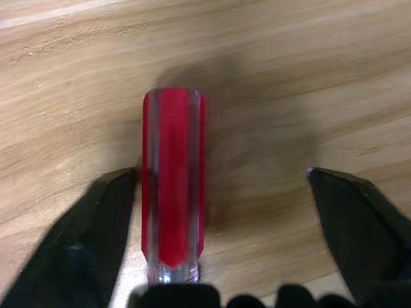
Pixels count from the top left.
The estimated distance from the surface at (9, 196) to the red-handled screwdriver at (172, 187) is 7.6 centimeters.
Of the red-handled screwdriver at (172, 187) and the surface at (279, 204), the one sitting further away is the surface at (279, 204).
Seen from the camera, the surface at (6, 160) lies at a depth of 11.1 centimeters.
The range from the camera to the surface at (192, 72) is 11.5 centimeters.
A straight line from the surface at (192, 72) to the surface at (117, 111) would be 3.6 centimeters long.
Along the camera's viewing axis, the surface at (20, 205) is 11.1 centimeters out.
